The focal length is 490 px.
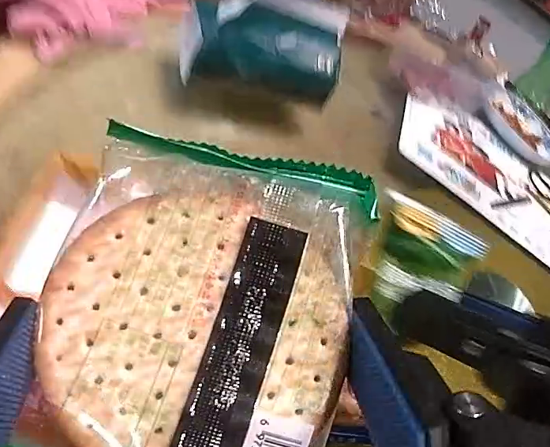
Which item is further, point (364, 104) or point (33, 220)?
point (364, 104)

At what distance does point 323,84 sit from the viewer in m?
0.430

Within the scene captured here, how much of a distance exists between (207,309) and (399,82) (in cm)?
56.5

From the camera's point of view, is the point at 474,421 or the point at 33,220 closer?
the point at 474,421

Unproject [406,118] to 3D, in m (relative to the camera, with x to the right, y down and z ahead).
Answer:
(0.154, -0.116, 0.537)

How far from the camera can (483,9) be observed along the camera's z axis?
1397 millimetres

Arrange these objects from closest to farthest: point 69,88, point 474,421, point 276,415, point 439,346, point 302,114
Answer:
point 474,421 < point 276,415 < point 439,346 < point 69,88 < point 302,114

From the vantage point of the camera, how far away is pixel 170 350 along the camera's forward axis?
102mm

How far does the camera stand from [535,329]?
170 millimetres

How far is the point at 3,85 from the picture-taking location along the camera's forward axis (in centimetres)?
35.6

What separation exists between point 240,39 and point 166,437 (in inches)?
13.92

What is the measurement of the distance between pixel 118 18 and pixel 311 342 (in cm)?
45.2

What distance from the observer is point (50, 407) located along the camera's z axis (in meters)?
0.093

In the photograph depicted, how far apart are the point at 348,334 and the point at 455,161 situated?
1.543ft

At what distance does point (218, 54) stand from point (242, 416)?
34.2cm

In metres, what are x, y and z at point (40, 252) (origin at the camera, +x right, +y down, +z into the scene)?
(-0.128, 0.018, 0.246)

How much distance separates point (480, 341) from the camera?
0.149 meters

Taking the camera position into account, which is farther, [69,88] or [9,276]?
[69,88]

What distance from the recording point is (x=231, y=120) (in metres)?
0.448

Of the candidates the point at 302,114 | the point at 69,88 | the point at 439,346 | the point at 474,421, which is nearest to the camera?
the point at 474,421

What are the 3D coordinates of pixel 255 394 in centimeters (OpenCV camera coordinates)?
(-0.3, 3.7, 10.2)

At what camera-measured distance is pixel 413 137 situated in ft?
1.695

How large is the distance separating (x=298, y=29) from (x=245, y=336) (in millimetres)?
355
